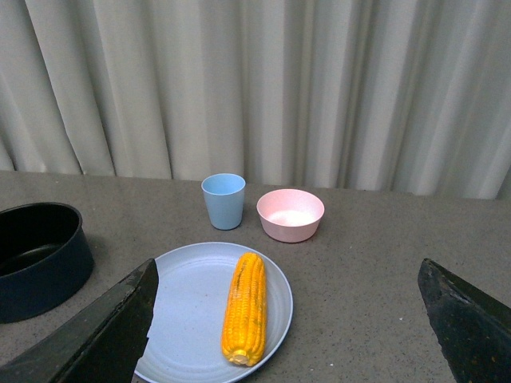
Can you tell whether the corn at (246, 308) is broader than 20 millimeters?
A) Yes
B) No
A
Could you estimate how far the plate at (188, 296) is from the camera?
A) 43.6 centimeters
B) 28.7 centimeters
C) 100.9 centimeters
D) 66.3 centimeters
A
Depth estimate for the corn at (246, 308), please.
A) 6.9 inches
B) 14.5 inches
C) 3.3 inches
B
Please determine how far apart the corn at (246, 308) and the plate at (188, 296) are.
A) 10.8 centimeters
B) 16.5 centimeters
A
